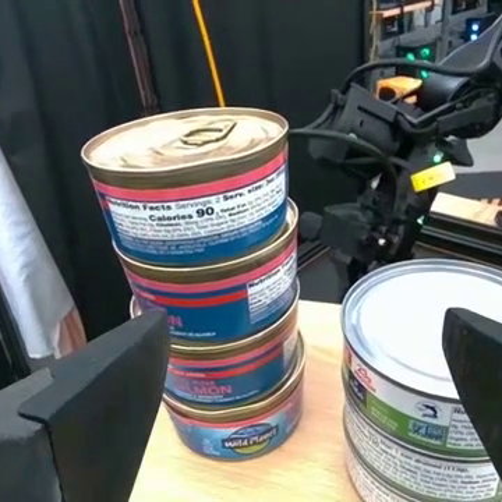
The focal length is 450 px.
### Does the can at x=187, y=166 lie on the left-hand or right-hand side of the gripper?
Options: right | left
left

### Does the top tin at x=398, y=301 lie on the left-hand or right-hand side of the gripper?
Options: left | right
right

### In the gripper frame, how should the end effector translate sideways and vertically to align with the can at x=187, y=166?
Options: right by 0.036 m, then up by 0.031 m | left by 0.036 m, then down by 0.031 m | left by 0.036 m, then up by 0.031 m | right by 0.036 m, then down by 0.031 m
left by 0.036 m, then up by 0.031 m

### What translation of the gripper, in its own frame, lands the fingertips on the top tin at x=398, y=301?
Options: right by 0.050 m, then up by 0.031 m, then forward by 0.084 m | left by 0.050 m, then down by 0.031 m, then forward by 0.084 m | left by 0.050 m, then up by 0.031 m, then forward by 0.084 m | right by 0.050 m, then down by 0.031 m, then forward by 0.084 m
right by 0.050 m, then down by 0.031 m, then forward by 0.084 m

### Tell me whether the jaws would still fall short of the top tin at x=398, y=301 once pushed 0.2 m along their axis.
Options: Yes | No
No

